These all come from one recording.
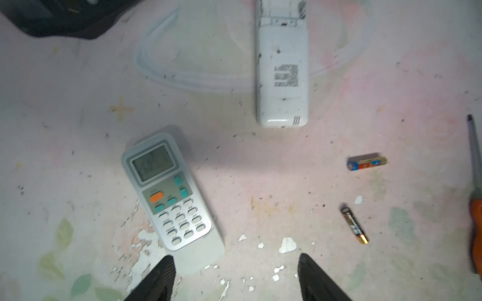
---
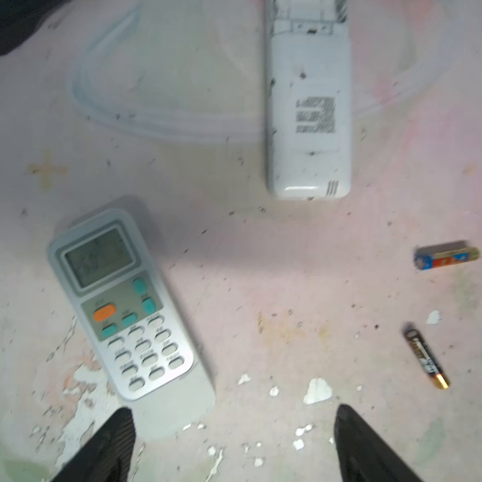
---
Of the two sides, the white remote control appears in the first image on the left.
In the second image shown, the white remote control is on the left.
